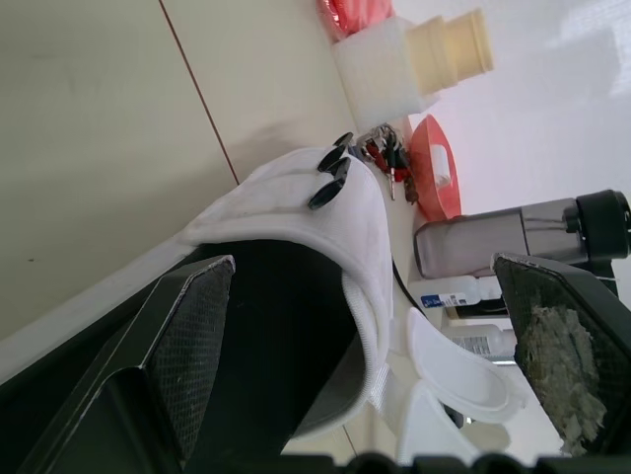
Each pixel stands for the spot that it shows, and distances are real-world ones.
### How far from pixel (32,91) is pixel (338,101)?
approx. 31.2 centimetres

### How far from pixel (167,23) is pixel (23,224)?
approx. 12.1 centimetres

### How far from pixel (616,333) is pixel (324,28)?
approx. 39.2 centimetres

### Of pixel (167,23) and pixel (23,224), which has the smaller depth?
pixel (23,224)

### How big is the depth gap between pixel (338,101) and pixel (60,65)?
approx. 26.5 centimetres

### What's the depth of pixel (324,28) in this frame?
approx. 38.1 centimetres

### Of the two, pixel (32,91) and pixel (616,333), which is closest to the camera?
pixel (616,333)

